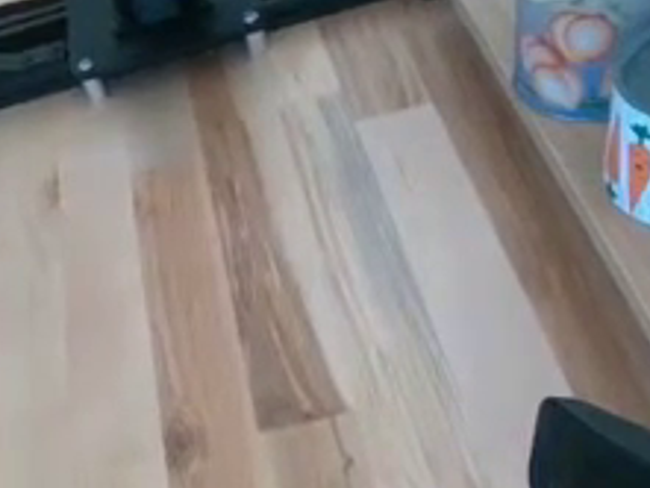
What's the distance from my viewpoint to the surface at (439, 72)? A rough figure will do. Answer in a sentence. The camera is separated from the surface at (439, 72) by 58cm.
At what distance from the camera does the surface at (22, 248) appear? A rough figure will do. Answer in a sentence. The surface at (22, 248) lies at roughly 52cm from the camera.
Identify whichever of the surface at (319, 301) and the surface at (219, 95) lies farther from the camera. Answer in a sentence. Looking at the surface at (319, 301) and the surface at (219, 95), the one further back is the surface at (219, 95).
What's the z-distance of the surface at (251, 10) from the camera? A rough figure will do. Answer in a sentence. In this image, the depth of the surface at (251, 10) is roughly 60cm.
